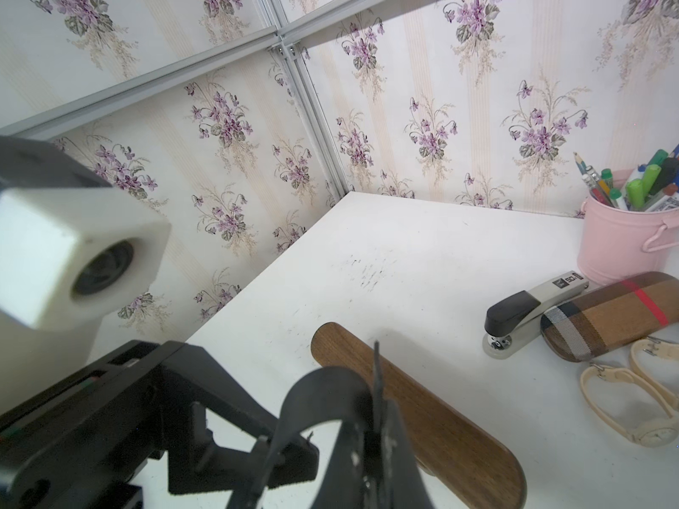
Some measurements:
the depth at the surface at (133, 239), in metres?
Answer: Its depth is about 0.096 metres.
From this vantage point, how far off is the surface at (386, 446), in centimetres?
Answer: I'd estimate 7.2 centimetres.
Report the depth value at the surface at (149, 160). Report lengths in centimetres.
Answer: Estimated at 57.9 centimetres.
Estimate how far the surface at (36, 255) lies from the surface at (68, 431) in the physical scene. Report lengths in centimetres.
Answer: Looks like 6.0 centimetres.
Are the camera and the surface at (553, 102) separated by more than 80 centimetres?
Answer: Nope
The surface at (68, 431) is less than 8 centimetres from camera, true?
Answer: Nope
